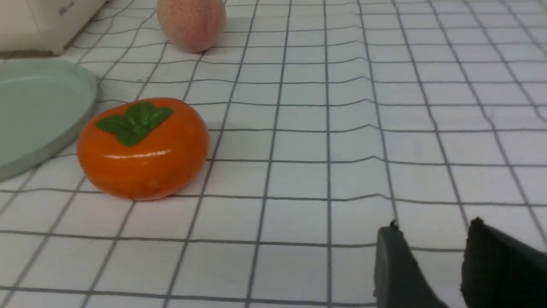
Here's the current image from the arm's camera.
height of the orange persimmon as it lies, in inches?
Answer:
2.3 in
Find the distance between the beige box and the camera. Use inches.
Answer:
16.4 in
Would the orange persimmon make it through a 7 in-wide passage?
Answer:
yes
